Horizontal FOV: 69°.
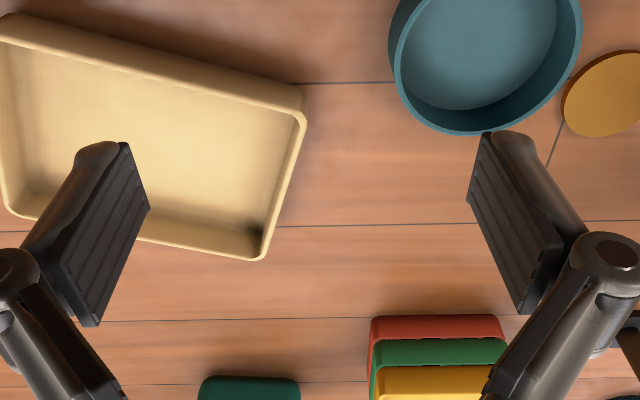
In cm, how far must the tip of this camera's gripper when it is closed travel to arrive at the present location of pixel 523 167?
5.8

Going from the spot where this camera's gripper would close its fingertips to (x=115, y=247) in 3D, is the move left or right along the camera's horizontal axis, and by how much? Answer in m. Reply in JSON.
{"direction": "left", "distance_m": 0.048}

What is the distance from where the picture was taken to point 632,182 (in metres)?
0.31

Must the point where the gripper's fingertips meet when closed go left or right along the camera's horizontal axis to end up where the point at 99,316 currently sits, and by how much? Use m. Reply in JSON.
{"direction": "left", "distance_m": 0.048}

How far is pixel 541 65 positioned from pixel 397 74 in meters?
0.08

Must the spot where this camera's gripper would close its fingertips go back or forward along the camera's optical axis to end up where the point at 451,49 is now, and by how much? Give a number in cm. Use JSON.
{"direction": "forward", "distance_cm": 10.9}

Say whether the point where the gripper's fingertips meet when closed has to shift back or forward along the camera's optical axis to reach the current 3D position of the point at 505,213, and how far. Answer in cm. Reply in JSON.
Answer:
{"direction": "back", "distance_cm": 2.2}

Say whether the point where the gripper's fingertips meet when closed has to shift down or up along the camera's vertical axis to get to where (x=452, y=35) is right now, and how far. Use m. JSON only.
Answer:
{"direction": "up", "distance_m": 0.076}

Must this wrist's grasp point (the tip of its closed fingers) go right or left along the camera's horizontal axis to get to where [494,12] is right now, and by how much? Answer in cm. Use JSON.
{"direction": "right", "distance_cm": 9.1}

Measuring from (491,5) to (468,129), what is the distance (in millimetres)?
62

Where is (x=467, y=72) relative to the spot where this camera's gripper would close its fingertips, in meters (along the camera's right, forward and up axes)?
(0.084, 0.117, 0.060)

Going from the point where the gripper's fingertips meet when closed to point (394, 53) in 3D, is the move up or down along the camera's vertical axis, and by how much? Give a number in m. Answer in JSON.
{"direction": "up", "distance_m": 0.062}

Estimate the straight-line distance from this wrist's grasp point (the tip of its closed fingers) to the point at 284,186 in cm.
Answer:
13.5

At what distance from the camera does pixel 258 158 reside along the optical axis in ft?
0.95

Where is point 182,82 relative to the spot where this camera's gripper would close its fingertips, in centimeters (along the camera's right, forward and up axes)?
(-6.3, 9.1, 4.8)

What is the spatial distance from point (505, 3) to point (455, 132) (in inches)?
2.63

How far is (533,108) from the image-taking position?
242mm

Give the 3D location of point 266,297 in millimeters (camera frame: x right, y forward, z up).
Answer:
(-44, 384, -80)

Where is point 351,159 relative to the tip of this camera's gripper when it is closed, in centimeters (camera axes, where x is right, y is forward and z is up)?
(2.4, 15.8, 1.7)

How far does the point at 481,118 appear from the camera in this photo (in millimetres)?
259
